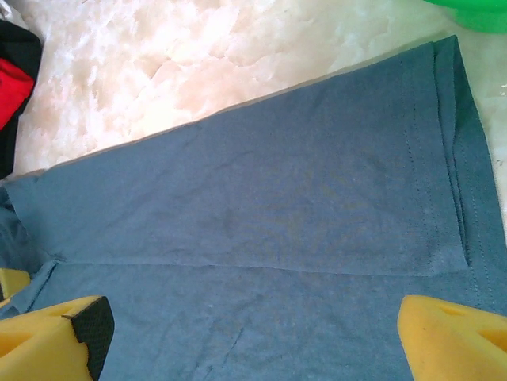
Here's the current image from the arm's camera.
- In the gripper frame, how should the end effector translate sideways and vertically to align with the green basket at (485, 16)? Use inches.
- right 4.9 in and up 3.4 in
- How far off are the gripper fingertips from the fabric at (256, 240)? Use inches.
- 6.1 in
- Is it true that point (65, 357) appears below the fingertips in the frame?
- yes
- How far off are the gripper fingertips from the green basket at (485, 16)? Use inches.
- 7.7 in
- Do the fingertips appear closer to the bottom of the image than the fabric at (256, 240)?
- yes
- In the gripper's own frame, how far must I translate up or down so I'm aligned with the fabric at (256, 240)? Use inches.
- down 2.7 in
